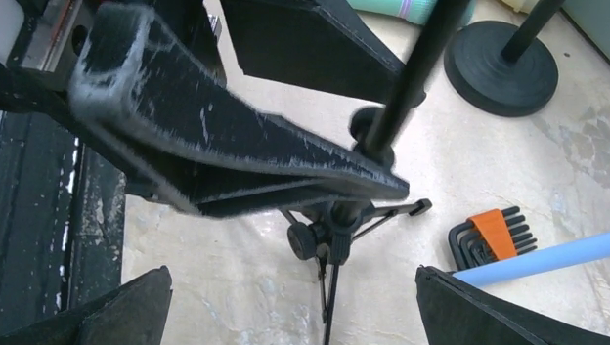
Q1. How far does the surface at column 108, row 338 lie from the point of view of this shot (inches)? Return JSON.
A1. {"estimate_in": 3.8}

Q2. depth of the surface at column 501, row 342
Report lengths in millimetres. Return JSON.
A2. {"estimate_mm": 87}

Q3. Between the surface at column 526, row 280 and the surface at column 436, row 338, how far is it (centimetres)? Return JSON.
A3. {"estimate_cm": 24.5}

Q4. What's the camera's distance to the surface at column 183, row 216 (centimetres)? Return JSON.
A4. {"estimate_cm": 32.3}

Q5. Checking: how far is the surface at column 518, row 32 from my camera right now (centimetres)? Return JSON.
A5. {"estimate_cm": 37.9}

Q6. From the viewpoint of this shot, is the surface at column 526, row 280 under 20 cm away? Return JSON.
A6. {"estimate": false}

